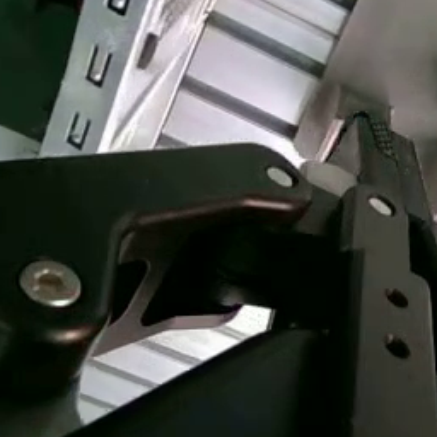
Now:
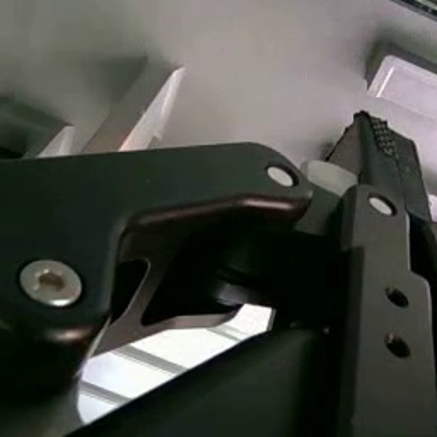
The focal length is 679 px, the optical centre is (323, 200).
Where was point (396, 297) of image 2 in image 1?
on the gripper
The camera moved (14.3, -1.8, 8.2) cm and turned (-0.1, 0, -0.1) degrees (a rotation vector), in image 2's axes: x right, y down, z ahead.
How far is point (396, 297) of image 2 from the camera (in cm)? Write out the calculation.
Same point in image 1: it moves with the camera, so can't triangulate
Estimated depth ≈ 9.9 cm
